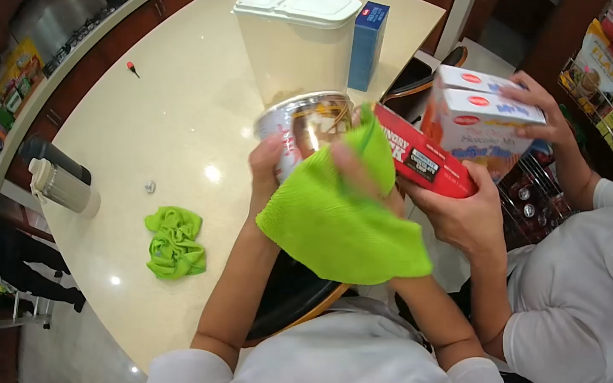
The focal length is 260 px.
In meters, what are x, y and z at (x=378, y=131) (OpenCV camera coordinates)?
(0.058, -0.050, 0.203)

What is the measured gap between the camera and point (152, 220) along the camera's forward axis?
0.463m

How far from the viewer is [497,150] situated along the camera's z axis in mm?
314

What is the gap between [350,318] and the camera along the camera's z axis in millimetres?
347

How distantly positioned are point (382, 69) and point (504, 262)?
1.807ft

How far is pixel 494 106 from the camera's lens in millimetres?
256

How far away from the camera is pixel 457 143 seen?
31.7 cm

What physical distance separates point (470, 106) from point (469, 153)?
94 millimetres

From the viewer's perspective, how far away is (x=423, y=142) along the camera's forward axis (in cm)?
24.5

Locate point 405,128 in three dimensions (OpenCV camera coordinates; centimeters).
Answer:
(9.7, -6.5, 24.2)

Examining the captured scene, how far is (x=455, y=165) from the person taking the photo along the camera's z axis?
25.4 cm

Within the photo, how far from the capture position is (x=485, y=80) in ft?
0.889

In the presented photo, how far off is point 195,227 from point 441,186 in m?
0.431

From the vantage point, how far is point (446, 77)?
0.934ft

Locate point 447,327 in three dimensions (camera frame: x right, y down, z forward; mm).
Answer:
(185, 178, 272)
